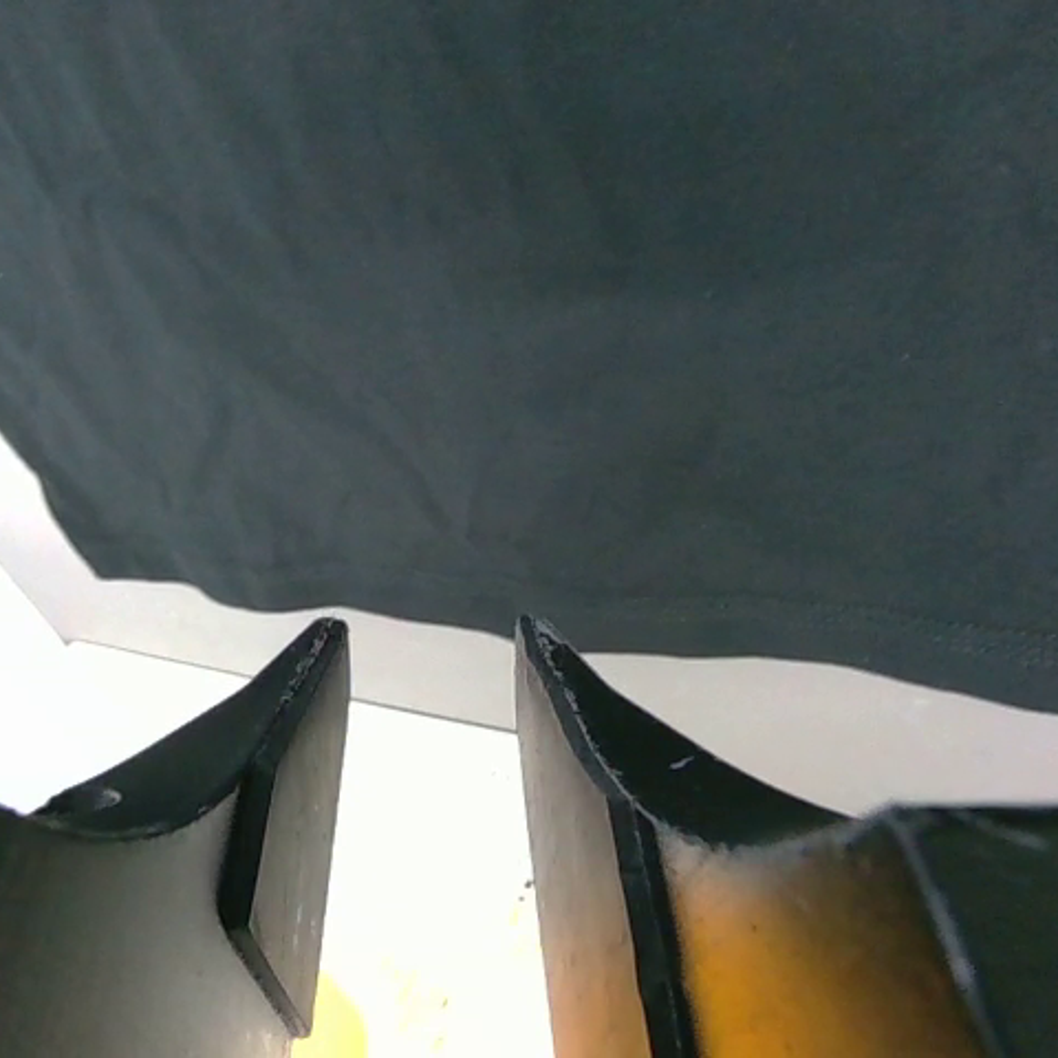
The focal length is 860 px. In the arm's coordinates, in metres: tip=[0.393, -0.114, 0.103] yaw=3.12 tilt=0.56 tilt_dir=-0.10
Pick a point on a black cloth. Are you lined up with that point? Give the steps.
Black cloth: at (673, 329)
Going straight down, the gripper lands at: (617, 391)
Gap right in the image ≈ 0.010 m
Gap up in the image ≈ 0.019 m
Image right, in the arm's axes = (cos(yaw), sin(yaw)) = (cos(3.12), sin(3.12)) = (-1.000, 0.022)
Image up, in the arm's axes = (-sin(yaw), cos(yaw)) = (-0.022, -1.000)
Move = gap right × image right + gap up × image up = 0.010 × (-1.000, 0.022) + 0.019 × (-0.022, -1.000) = (-0.010, -0.019) m
Goal = tip + move = (0.393, -0.114) + (-0.010, -0.019) = (0.383, -0.133) m
Length of the move = √((-0.010)² + (-0.019)²) = 0.021 m
Lined up (within 0.02 m)? 0.021 ≥ 0.02, so no
